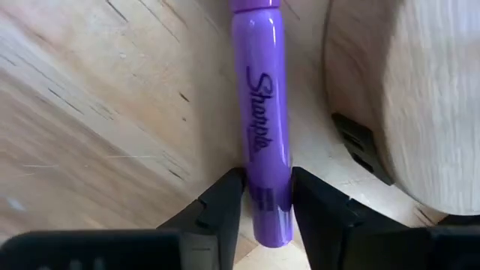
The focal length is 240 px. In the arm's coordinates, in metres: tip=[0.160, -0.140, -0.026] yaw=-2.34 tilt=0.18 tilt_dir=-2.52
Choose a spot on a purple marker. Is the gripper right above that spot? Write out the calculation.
Purple marker: at (262, 128)
Where the gripper would land: (268, 176)
Gap right in the picture ≈ -0.009 m
Gap up in the picture ≈ 0.031 m
Picture right, in the arm's axes = (cos(yaw), sin(yaw)) = (cos(-2.34), sin(-2.34)) = (-0.696, -0.718)
Picture up, in the arm's axes = (-sin(yaw), cos(yaw)) = (0.718, -0.696)
Move = gap right × picture right + gap up × picture up = -0.009 × (-0.696, -0.718) + 0.031 × (0.718, -0.696) = (0.029, -0.015) m
New position = tip + move = (0.160, -0.140) + (0.029, -0.015) = (0.189, -0.155) m
Distance to move = √(0.029² + (-0.015)²) = 0.033 m
Lined up (within 0.02 m)? 0.033 ≥ 0.02, so no
